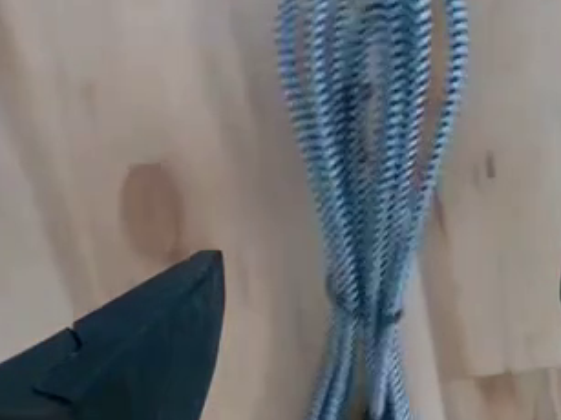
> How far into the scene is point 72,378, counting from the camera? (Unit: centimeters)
Maybe 6.5 cm.
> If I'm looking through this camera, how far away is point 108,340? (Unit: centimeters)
Close to 7.3 cm.
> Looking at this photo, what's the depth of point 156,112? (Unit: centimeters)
Point 156,112 sits about 15.4 cm away.
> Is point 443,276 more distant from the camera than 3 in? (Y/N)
Y
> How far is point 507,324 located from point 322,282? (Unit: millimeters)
It comes to 50 mm.
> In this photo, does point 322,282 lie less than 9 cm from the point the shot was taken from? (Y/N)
N
